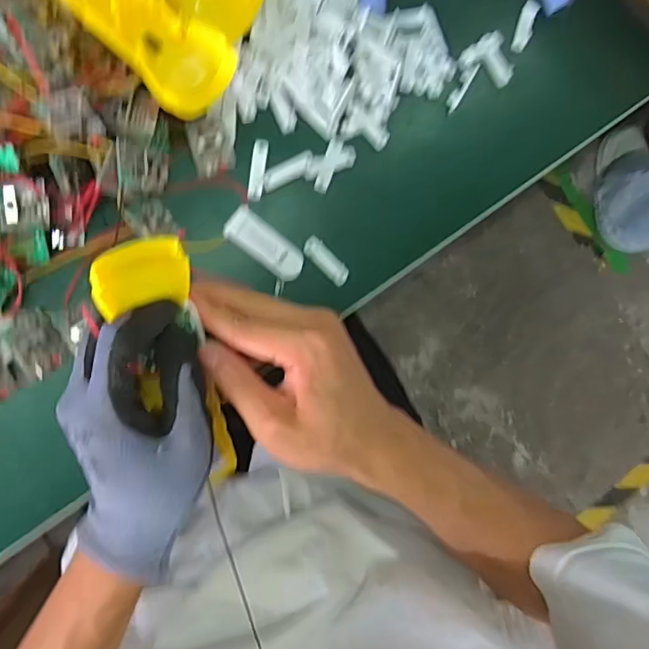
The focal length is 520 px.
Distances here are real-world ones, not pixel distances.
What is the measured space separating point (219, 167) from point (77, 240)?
0.341 ft

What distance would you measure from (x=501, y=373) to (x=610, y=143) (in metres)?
0.561

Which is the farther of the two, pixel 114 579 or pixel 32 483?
pixel 32 483

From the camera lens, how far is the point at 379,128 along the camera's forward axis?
0.364 metres

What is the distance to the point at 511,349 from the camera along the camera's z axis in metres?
1.187

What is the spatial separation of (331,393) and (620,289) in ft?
3.886

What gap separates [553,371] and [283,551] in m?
0.994

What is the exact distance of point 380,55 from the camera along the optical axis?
14.08 inches

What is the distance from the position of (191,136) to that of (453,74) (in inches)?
7.81

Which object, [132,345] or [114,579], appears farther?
[114,579]

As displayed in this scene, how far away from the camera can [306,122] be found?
35.4cm

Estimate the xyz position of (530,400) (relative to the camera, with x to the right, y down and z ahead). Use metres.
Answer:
(0.459, 0.169, 1.205)

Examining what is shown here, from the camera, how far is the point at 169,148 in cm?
32.7

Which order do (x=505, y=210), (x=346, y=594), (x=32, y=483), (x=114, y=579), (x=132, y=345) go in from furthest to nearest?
1. (x=505, y=210)
2. (x=346, y=594)
3. (x=32, y=483)
4. (x=114, y=579)
5. (x=132, y=345)

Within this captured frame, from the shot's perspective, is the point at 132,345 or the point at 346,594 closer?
the point at 132,345

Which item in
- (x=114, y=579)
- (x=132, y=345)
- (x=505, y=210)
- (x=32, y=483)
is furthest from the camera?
(x=505, y=210)

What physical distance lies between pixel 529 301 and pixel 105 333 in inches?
43.18

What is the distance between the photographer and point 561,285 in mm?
1194

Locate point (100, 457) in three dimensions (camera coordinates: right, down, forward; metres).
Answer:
(-0.114, 0.067, 0.259)

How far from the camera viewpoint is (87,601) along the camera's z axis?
0.928 feet

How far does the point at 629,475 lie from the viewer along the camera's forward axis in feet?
4.123

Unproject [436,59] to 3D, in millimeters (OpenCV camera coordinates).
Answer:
(81, -194, 371)

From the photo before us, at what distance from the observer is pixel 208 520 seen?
0.399 meters
